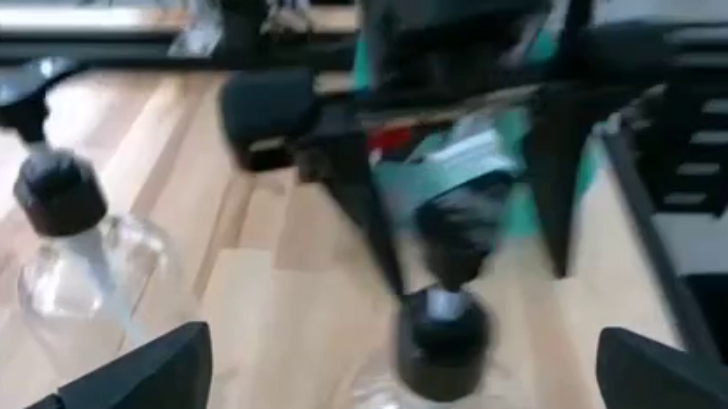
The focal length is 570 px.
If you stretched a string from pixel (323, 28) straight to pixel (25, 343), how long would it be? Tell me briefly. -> Straight-line distance, pixel (323, 28) to pixel (25, 343): 51.1 cm.
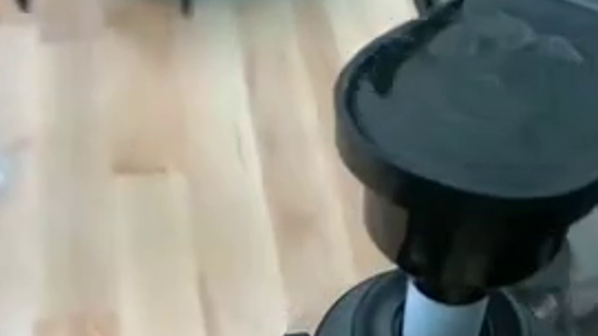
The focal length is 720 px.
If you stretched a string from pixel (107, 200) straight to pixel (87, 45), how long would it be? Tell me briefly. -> Straight-line distance, pixel (107, 200) to pixel (87, 45): 14.0 cm.
